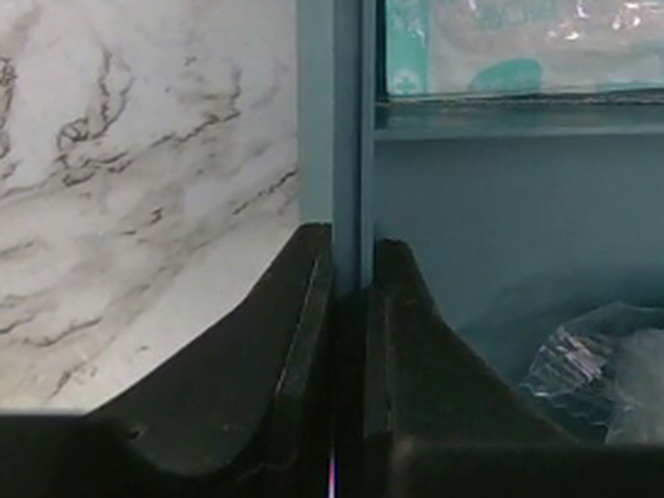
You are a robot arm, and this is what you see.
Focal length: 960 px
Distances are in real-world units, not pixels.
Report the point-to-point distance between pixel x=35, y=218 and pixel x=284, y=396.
about 178 mm
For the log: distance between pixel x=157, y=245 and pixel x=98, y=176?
about 23 mm
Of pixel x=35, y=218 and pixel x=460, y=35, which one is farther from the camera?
pixel x=35, y=218
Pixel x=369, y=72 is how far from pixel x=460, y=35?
about 30 mm
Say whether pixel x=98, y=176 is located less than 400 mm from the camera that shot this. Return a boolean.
true
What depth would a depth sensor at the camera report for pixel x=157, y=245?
about 255 mm
